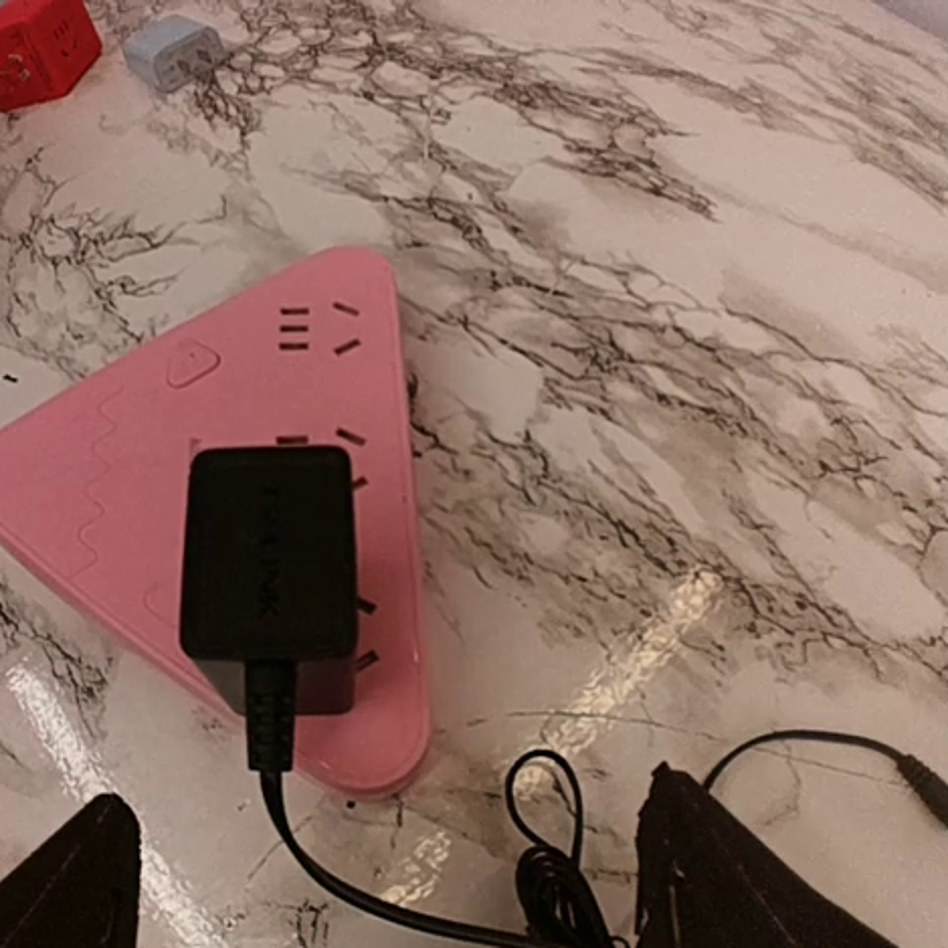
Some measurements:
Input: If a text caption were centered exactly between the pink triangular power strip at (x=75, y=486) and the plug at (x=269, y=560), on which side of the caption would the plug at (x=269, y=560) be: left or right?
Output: Right
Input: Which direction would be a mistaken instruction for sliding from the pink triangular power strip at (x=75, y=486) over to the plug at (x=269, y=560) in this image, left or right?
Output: Left
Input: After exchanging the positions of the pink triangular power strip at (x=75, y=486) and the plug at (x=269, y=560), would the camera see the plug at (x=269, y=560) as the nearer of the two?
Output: No
